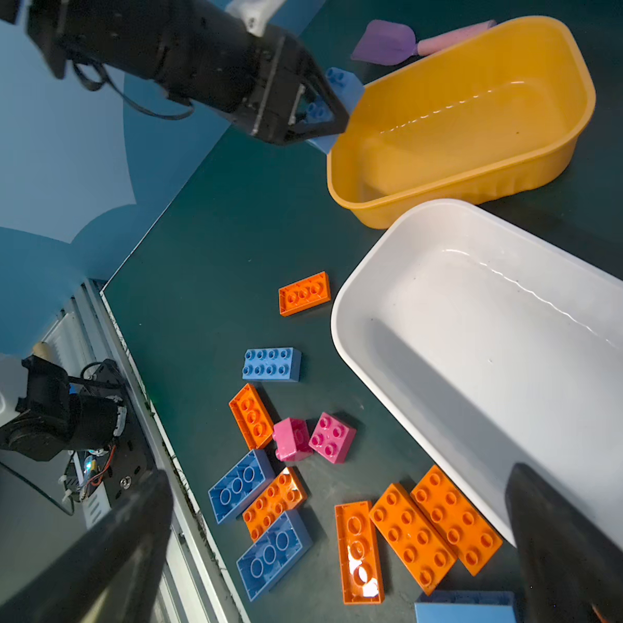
Question: Would the centre of the photo get closer to the yellow plastic tub at <465, 126> if the yellow plastic tub at <465, 126> were nudged slightly leftward?
A: yes
B: no
Answer: A

Question: To retreat from the yellow plastic tub at <465, 126>, should a gripper at the image's centre head right or left in the picture?
A: right
B: left
Answer: B

